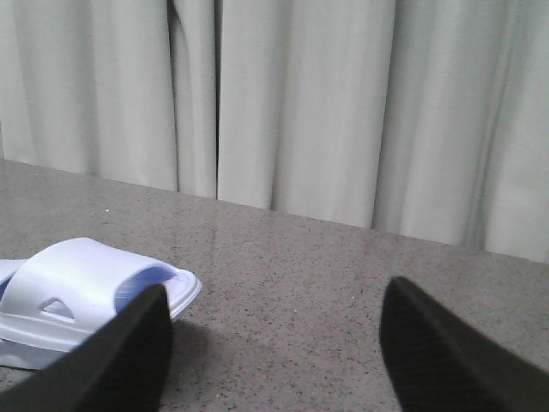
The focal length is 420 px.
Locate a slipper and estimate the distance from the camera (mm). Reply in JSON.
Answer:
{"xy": [81, 287], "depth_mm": 299}

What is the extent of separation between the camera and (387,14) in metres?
0.575

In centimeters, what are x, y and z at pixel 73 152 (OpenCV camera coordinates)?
(-37.5, -8.1, 77.5)

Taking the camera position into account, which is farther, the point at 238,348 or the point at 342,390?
the point at 238,348

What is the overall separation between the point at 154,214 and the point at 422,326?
0.595 metres

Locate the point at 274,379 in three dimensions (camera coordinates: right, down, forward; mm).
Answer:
(-2, 152, 351)

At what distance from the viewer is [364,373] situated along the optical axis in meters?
0.368

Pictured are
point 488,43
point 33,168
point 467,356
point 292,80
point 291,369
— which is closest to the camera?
point 467,356

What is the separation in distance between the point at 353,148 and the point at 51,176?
1.748 feet

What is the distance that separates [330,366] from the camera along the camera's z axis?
0.372 meters

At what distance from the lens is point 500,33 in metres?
0.564

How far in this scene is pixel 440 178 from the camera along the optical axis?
623 millimetres

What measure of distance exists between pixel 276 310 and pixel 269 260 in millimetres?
107

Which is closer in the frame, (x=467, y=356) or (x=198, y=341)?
(x=467, y=356)

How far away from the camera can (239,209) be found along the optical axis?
2.258ft

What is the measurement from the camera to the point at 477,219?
0.645 meters

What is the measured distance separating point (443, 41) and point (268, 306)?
41.8 centimetres

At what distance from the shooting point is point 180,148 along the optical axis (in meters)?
0.721
